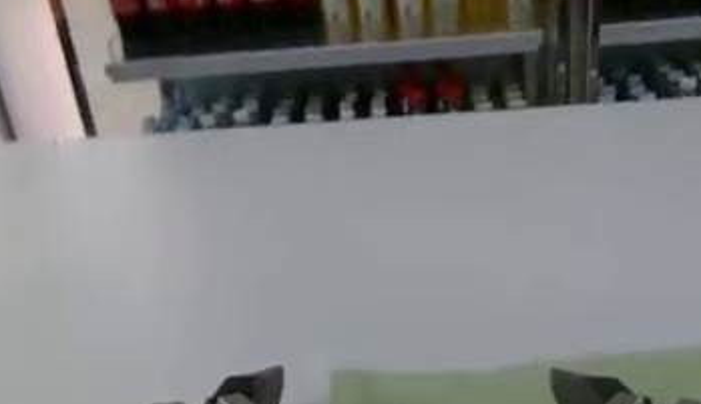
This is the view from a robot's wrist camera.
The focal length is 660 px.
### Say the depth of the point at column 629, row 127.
0.578 metres

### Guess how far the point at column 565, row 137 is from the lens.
0.574 metres

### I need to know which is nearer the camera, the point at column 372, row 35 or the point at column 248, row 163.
The point at column 248, row 163

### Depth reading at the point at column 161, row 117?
1.530 metres

